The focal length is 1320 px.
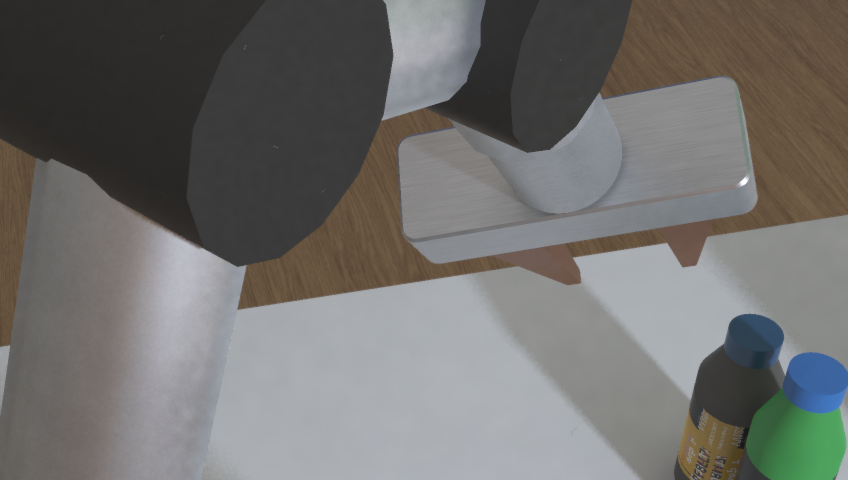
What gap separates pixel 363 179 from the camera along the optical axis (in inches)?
100.08

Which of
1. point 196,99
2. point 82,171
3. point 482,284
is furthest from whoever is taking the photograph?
point 482,284

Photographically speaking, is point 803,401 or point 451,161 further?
point 803,401

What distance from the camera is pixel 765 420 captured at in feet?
2.22

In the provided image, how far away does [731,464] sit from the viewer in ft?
2.46

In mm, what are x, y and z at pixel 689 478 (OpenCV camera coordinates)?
(155, 139, 772)

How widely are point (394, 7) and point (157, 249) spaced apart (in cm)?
8.9

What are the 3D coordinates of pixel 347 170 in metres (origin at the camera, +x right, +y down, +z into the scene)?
(-0.019, -0.017, 0.325)

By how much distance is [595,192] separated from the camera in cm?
51.8

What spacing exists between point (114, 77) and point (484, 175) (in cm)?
28.5

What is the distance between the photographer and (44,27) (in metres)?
0.29

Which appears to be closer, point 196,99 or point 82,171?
point 196,99

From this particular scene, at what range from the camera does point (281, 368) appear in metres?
0.85

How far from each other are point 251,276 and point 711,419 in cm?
163.9

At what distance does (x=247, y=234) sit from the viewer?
299 mm

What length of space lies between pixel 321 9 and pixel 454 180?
0.874 feet

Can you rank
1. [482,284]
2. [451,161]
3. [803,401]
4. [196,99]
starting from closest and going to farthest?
1. [196,99]
2. [451,161]
3. [803,401]
4. [482,284]

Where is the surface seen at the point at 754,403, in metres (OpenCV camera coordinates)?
(0.180, 0.089, 0.721)

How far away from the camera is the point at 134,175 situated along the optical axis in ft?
0.93

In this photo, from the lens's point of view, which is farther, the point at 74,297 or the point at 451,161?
the point at 451,161

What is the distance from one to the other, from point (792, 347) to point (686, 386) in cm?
8.7

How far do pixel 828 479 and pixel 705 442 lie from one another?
85 millimetres

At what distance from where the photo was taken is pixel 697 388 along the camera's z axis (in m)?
0.74
